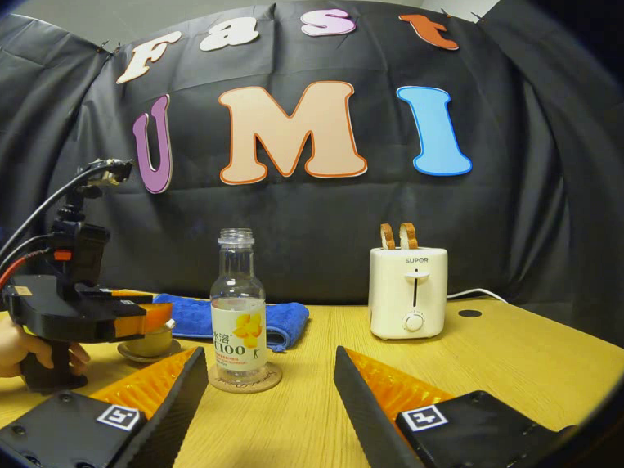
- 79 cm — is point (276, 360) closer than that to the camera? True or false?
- true
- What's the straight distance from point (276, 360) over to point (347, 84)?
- Somewhere around 75.8 cm.
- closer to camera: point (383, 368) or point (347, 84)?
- Point (383, 368) is closer.
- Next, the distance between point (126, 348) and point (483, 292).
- The distance is about 79.9 cm.
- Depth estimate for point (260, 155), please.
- It's roughly 64.5 cm from the lens.
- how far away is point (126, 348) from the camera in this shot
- Its depth is about 26.0 cm.
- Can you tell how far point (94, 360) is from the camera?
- Estimated at 23.0 cm.
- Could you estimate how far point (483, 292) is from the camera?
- It's about 58.9 cm away.
